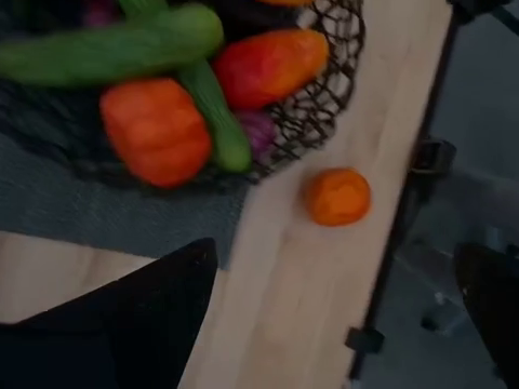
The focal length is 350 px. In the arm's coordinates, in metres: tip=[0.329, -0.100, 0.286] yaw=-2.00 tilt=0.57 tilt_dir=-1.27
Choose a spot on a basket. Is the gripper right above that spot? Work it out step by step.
Basket: pixel (49, 118)
Spot straight below the gripper: (202, 221)
Gap right in the image ≈ -0.128 m
Gap up in the image ≈ 0.090 m
Image right, in the arm's axes = (cos(yaw), sin(yaw)) = (cos(-2.00), sin(-2.00)) = (-0.416, -0.909)
Image up, in the arm's axes = (-sin(yaw), cos(yaw)) = (0.909, -0.416)
Move = gap right * image right + gap up * image up = -0.128 * (-0.416, -0.909) + 0.090 * (0.909, -0.416) = (0.135, 0.079) m
New position = tip + move = (0.329, -0.100) + (0.135, 0.079) = (0.464, -0.021) m
Length of the move = sqrt(0.135^2 + 0.079^2) = 0.156 m
Lined up (within 0.02 m)? 0.156 >= 0.02, so no
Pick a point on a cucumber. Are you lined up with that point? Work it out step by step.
Cucumber: pixel (140, 48)
Spot straight below the gripper: (202, 221)
Gap right in the image ≈ -0.059 m
Gap up in the image ≈ 0.118 m
Image right, in the arm's axes = (cos(yaw), sin(yaw)) = (cos(-2.00), sin(-2.00)) = (-0.416, -0.909)
Image up, in the arm's axes = (-sin(yaw), cos(yaw)) = (0.909, -0.416)
Move = gap right * image right + gap up * image up = -0.059 * (-0.416, -0.909) + 0.118 * (0.909, -0.416) = (0.132, 0.005) m
New position = tip + move = (0.329, -0.100) + (0.132, 0.005) = (0.461, -0.095) m
Length of the move = sqrt(0.132^2 + 0.005^2) = 0.132 m
Lined up (within 0.02 m)? 0.132 >= 0.02, so no
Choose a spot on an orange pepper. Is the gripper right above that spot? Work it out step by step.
Orange pepper: pixel (159, 136)
Spot straight below the gripper: (202, 221)
Gap right in the image ≈ -0.048 m
Gap up in the image ≈ 0.061 m
Image right, in the arm's axes = (cos(yaw), sin(yaw)) = (cos(-2.00), sin(-2.00)) = (-0.416, -0.909)
Image up, in the arm's axes = (-sin(yaw), cos(yaw)) = (0.909, -0.416)
Move = gap right * image right + gap up * image up = -0.048 * (-0.416, -0.909) + 0.061 * (0.909, -0.416) = (0.075, 0.018) m
New position = tip + move = (0.329, -0.100) + (0.075, 0.018) = (0.404, -0.082) m
Length of the move = sqrt(0.075^2 + 0.018^2) = 0.077 m
Lined up (within 0.02 m)? 0.077 >= 0.02, so no
